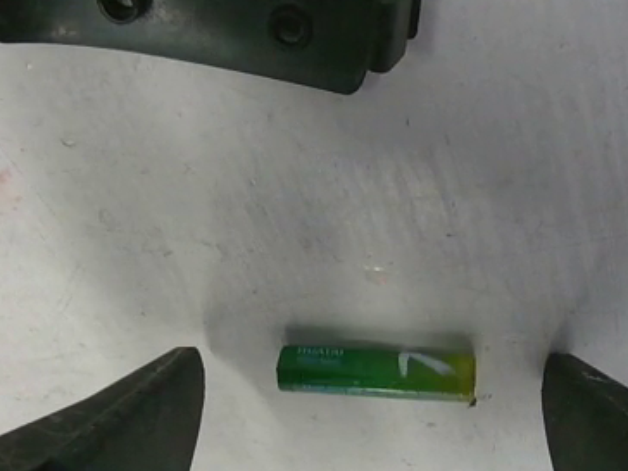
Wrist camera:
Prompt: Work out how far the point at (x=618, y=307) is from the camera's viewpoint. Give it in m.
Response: Somewhere near 0.13 m.

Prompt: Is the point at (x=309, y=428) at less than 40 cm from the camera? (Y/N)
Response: Y

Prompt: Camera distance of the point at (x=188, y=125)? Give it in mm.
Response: About 121 mm from the camera.

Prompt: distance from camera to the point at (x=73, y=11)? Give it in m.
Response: I'd estimate 0.10 m.

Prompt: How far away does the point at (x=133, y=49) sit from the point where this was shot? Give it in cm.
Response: It's about 11 cm away.

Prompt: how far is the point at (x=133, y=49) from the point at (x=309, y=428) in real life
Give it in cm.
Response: 11 cm or so.

